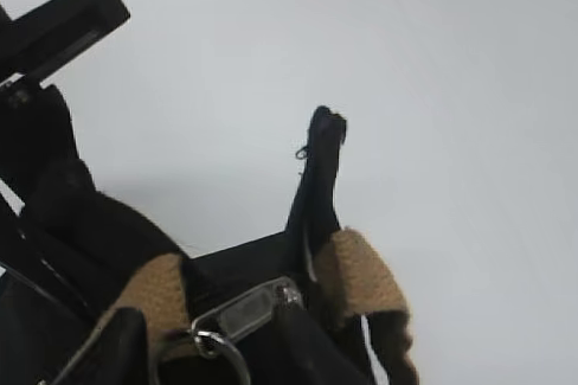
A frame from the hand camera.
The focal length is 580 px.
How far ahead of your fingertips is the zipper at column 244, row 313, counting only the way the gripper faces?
2.0 cm
